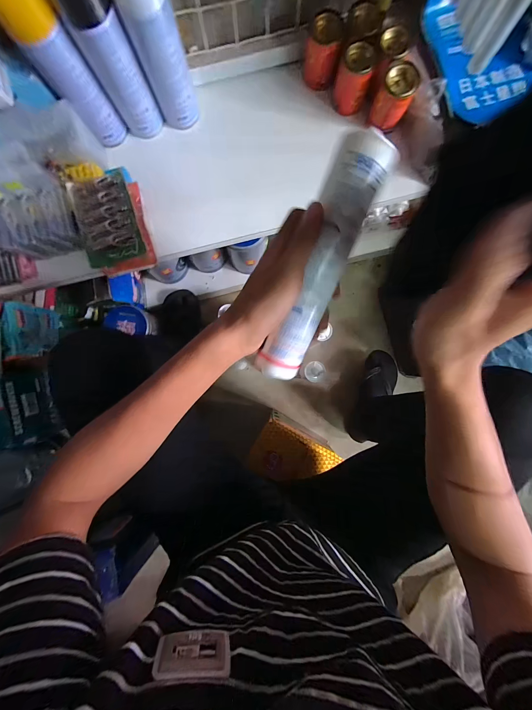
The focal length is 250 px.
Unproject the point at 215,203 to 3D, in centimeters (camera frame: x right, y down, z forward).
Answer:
(-12.0, -36.1, 59.6)

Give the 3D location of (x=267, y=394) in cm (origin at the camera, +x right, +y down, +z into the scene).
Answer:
(0.5, 12.2, 77.4)

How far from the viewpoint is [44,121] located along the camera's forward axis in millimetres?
363

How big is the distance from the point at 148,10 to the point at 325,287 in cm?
40.9

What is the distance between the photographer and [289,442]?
574 mm

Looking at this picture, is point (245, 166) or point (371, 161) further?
point (245, 166)

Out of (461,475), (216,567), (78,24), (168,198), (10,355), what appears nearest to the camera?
(461,475)

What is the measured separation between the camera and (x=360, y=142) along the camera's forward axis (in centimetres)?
19.2

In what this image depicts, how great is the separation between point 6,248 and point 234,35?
1.662ft

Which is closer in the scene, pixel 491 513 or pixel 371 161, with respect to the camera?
pixel 371 161

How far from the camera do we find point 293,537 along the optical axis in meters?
0.34

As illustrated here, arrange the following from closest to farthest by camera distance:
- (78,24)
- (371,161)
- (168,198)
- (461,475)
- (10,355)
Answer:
(371,161), (461,475), (78,24), (10,355), (168,198)

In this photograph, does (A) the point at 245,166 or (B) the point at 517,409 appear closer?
(B) the point at 517,409

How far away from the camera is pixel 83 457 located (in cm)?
23.4

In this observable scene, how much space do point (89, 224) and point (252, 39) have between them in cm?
41.0

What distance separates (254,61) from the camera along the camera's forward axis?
43.9 cm

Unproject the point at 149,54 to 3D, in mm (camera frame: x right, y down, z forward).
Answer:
(-161, -413, 344)

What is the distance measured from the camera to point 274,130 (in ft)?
1.81

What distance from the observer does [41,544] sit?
0.664ft

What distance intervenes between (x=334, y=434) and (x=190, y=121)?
0.80 m

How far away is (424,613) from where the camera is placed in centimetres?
64.8

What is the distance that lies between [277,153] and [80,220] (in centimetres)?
44.9

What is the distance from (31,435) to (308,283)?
0.55m
